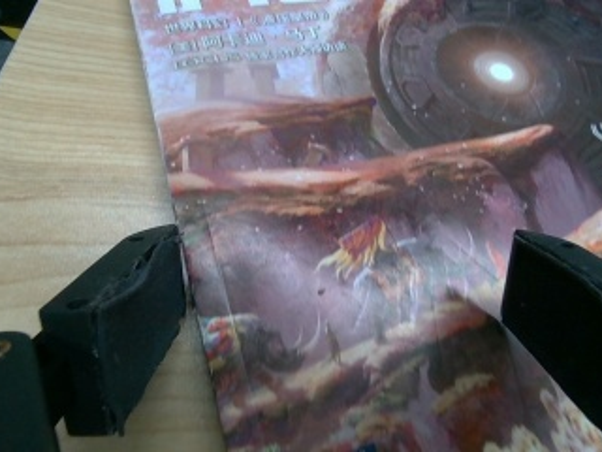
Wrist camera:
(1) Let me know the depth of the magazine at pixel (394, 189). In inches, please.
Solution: Maybe 4.5 inches.
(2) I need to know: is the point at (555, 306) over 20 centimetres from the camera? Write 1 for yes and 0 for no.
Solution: 0
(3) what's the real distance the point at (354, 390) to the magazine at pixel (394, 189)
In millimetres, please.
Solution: About 55 millimetres.
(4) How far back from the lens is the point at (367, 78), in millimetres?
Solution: Estimated at 141 millimetres.
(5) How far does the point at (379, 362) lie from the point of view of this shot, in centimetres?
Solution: 9.1 centimetres from the camera.
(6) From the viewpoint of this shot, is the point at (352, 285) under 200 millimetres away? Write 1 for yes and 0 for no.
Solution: 1
